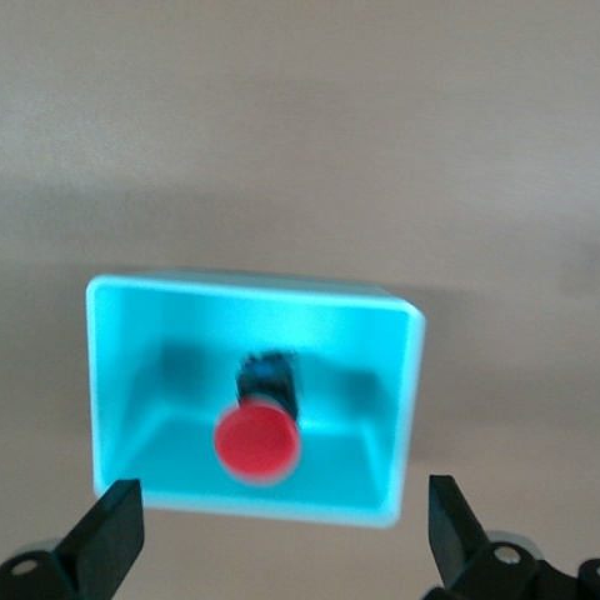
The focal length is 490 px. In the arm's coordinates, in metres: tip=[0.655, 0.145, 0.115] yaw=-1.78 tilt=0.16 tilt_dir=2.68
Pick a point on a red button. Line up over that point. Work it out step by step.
Red button: at (255, 443)
Going straight down, the gripper lands at: (310, 357)
Gap right in the image ≈ -0.020 m
Gap up in the image ≈ -0.010 m
Image right, in the arm's axes = (cos(yaw), sin(yaw)) = (cos(-1.78), sin(-1.78)) = (-0.208, -0.978)
Image up, in the arm's axes = (-sin(yaw), cos(yaw)) = (0.978, -0.208)
Move = gap right × image right + gap up × image up = -0.020 × (-0.208, -0.978) + (-0.010) × (0.978, -0.208) = (-0.006, 0.022) m
New position = tip + move = (0.655, 0.145) + (-0.006, 0.022) = (0.649, 0.167) m
Length of the move = √((-0.006)² + 0.022²) = 0.023 m
Lined up already (within 0.02 m)? 0.023 ≥ 0.02, so no
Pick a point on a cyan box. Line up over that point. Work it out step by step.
Cyan box: at (178, 431)
Going straight down, the gripper lands at: (310, 357)
Gap right in the image ≈ -0.078 m
Gap up in the image ≈ -0.039 m
Image right, in the arm's axes = (cos(yaw), sin(yaw)) = (cos(-1.78), sin(-1.78)) = (-0.208, -0.978)
Image up, in the arm's axes = (-sin(yaw), cos(yaw)) = (0.978, -0.208)
Move = gap right × image right + gap up × image up = -0.078 × (-0.208, -0.978) + (-0.039) × (0.978, -0.208) = (-0.022, 0.084) m
New position = tip + move = (0.655, 0.145) + (-0.022, 0.084) = (0.633, 0.229) m
Length of the move = √((-0.022)² + 0.084²) = 0.087 m
Lined up already (within 0.02 m)? 0.087 ≥ 0.02, so no
